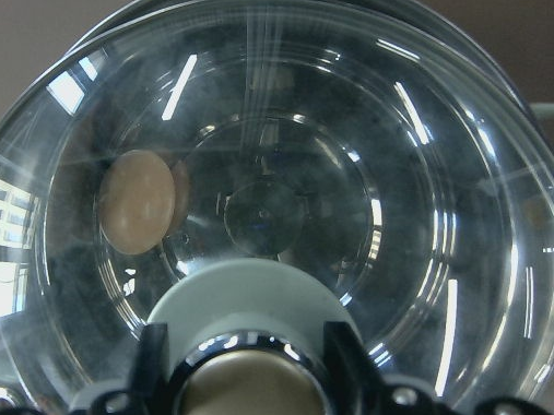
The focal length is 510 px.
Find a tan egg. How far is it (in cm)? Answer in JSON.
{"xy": [137, 191], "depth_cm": 26.4}
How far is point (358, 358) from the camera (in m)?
0.13
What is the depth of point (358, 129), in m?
0.26
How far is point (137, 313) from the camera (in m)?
0.26
